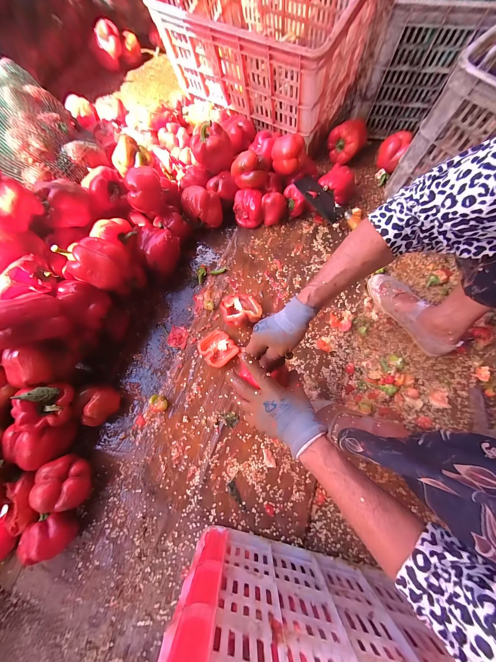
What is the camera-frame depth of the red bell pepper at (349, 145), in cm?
71.7
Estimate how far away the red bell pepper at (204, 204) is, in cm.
62.0
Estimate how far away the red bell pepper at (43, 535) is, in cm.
43.3
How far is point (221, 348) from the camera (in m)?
0.534
